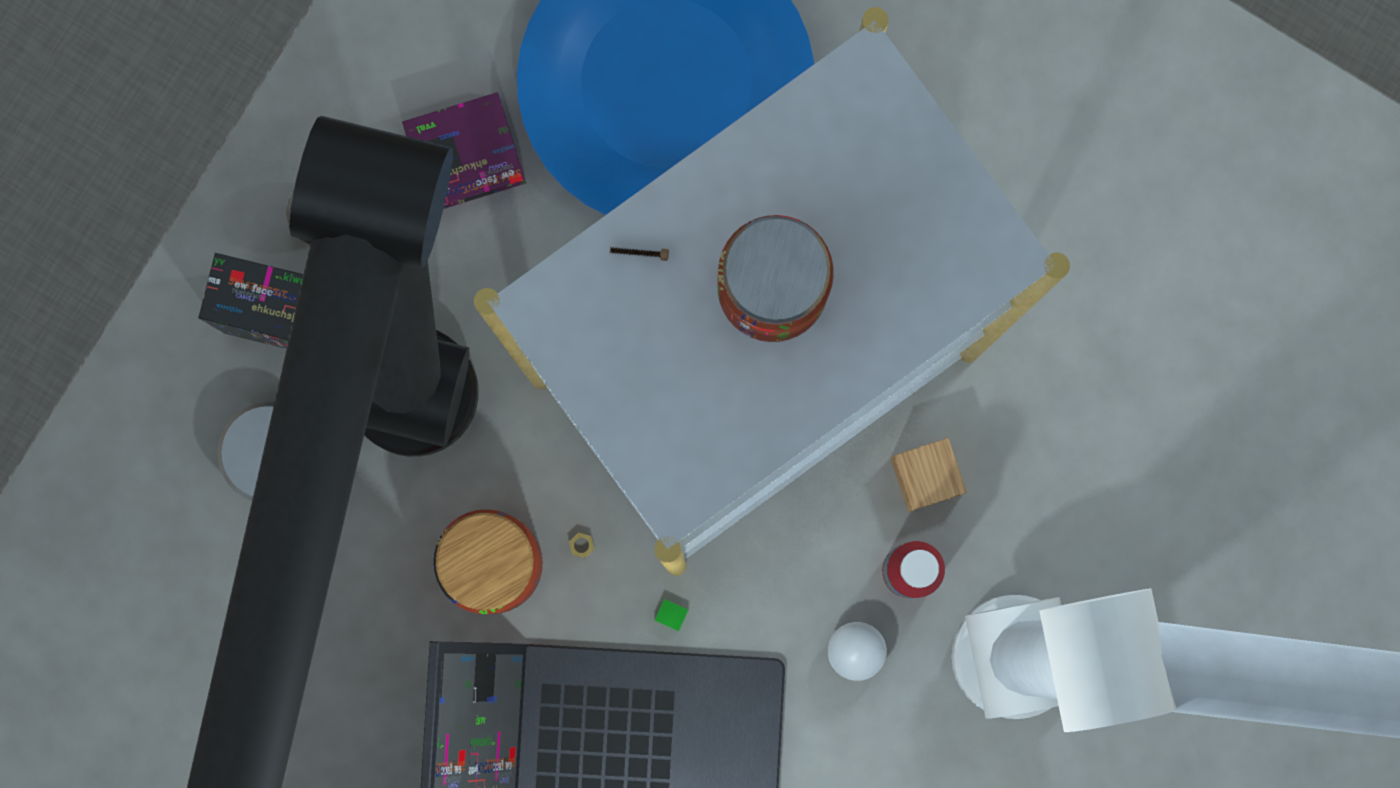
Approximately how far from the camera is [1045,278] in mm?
2151

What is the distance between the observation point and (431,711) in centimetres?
262.0

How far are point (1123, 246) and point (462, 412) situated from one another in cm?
57.5

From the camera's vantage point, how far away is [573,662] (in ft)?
9.230

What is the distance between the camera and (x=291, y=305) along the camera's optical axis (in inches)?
106.03

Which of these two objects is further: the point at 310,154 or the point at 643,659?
the point at 643,659

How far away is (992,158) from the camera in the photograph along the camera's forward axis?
2853 mm

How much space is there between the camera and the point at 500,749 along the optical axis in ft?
9.061

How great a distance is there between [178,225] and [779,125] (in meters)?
0.865

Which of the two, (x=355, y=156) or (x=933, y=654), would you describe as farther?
(x=933, y=654)

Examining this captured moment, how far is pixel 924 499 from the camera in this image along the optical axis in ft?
9.139

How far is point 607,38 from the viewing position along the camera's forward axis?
2.856 metres

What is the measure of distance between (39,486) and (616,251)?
2.899 ft

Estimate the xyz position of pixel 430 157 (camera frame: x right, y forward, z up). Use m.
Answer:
(-0.177, 2.212, 0.155)

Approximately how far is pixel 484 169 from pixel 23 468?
1.520 feet

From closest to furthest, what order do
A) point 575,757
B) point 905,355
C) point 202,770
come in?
1. point 905,355
2. point 202,770
3. point 575,757

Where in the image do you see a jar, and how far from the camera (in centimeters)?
(487, 562), 272.5 centimeters

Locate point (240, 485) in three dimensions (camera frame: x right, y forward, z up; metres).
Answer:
(-0.382, 2.800, -0.076)
